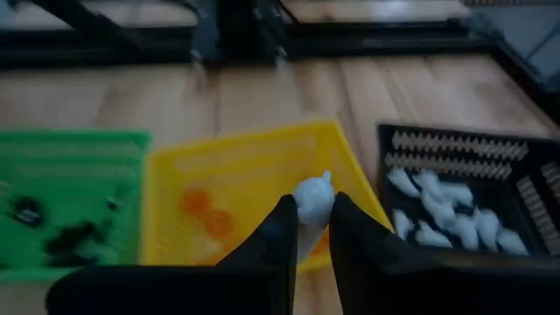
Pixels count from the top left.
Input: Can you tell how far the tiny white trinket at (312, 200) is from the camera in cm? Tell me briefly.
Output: Around 9.7 cm.
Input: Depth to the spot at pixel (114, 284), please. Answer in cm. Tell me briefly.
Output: Maybe 3.5 cm.
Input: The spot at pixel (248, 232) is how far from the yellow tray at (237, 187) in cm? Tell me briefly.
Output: Best guess: 4.4 cm.
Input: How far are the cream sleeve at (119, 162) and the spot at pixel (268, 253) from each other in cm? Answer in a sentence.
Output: This photo doesn't show any cream sleeve.
